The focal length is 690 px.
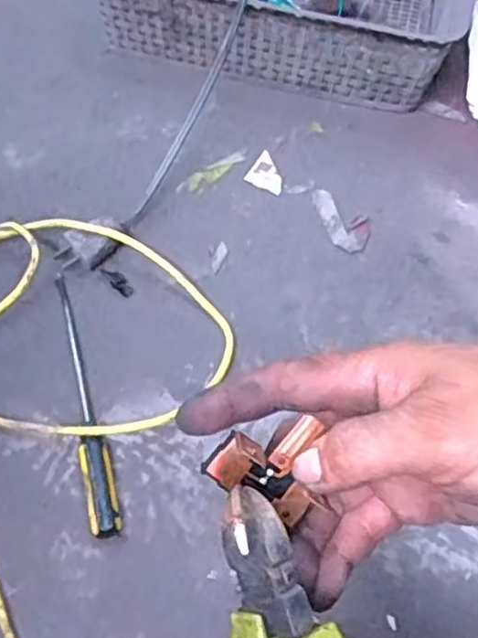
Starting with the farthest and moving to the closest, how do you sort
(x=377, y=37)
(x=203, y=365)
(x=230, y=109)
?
(x=230, y=109) → (x=377, y=37) → (x=203, y=365)

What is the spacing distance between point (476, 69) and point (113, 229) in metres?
0.464

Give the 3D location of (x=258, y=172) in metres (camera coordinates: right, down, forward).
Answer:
(0.017, -0.130, 0.615)

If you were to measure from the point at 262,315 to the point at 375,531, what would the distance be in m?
0.284

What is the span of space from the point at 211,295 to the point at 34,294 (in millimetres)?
143

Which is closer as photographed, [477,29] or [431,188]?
[431,188]

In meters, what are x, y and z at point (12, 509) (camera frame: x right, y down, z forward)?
(-0.153, 0.129, 0.464)

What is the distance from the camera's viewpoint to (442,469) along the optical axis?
0.767ft

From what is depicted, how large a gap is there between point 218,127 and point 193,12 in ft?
0.331

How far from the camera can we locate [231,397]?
0.893ft

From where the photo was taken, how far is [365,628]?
44.4 centimetres

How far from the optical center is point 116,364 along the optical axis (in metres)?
0.524

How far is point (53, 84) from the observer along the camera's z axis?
0.669 meters

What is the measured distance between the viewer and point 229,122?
2.115 ft

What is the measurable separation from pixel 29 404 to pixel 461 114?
1.545 ft

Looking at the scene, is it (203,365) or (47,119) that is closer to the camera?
(203,365)

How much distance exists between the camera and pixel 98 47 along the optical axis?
0.686 meters

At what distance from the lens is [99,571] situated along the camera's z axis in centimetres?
44.7

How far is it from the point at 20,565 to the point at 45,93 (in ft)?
1.435

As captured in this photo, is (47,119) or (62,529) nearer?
(62,529)

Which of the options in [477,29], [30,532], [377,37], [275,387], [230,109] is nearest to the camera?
[275,387]

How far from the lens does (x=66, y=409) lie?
1.642ft

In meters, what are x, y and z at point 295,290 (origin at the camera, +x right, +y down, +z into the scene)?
(0.046, -0.023, 0.564)
